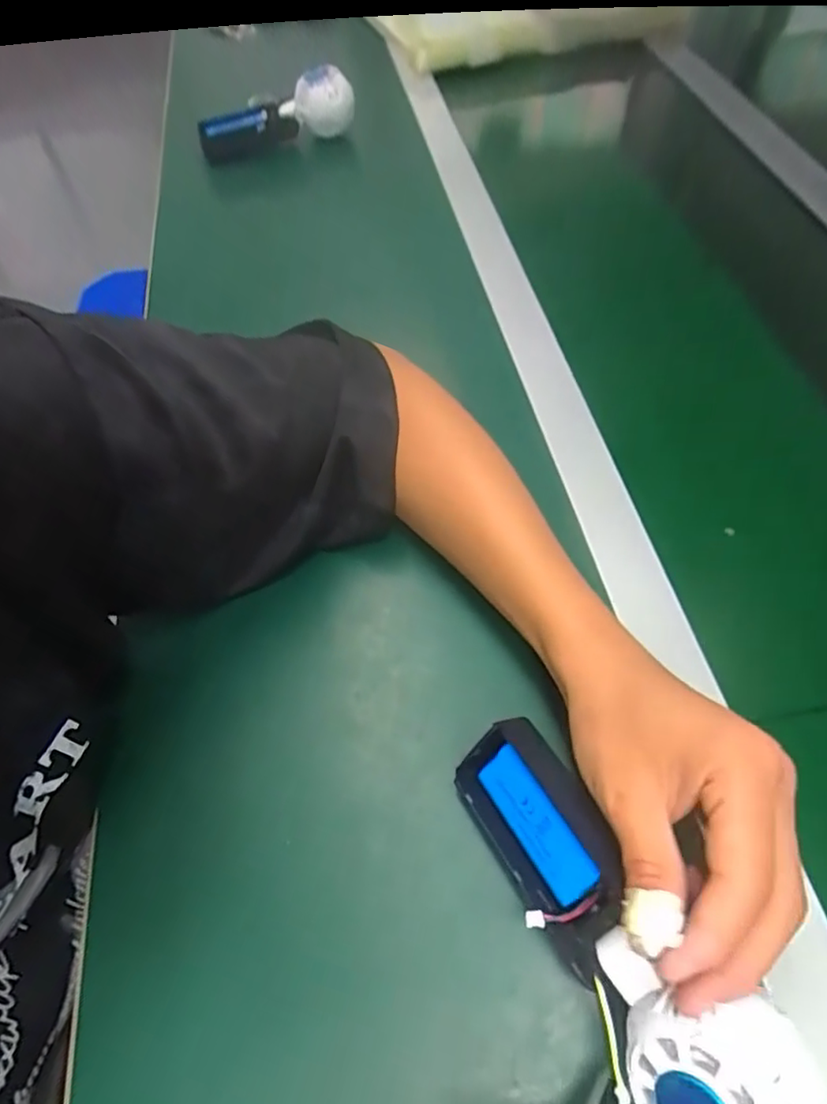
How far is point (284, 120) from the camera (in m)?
0.673
